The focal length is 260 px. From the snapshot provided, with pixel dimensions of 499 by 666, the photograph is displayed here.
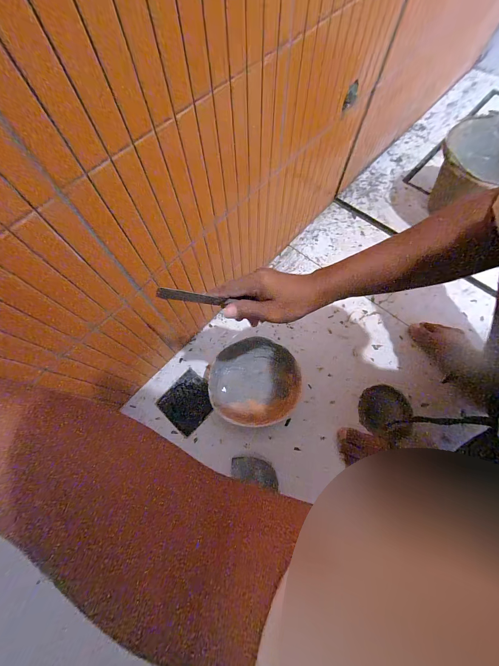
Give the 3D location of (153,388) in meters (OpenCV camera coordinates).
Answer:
(-0.219, 0.126, 0.593)

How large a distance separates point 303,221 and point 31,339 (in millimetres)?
716

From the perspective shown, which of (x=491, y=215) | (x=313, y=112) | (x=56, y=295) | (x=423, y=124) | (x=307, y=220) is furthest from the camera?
(x=423, y=124)

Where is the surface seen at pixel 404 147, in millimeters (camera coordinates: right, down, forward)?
(530, -634, 888)

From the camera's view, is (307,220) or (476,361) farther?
(307,220)

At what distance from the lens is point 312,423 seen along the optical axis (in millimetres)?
556

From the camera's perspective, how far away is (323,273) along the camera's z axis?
0.35m

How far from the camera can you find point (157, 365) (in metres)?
0.61

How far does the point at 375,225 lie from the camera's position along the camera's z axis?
0.75 meters

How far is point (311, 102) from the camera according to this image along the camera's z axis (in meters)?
0.55

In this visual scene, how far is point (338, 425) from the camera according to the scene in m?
0.55

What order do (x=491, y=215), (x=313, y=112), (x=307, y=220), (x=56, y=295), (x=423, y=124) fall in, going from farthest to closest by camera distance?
(x=423, y=124) → (x=307, y=220) → (x=313, y=112) → (x=56, y=295) → (x=491, y=215)

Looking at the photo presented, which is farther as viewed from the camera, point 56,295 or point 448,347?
point 448,347

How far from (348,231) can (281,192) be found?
0.773 feet

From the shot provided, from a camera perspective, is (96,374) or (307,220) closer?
(96,374)

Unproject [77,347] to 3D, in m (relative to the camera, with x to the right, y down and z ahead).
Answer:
(-0.362, 0.030, 0.548)

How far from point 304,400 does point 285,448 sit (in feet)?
0.36

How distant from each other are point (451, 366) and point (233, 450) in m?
0.50

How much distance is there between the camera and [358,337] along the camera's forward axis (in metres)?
0.63

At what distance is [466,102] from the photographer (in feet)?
3.22

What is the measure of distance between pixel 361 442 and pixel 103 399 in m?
0.55

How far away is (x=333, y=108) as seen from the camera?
1.883 feet

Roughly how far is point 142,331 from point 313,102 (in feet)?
2.03
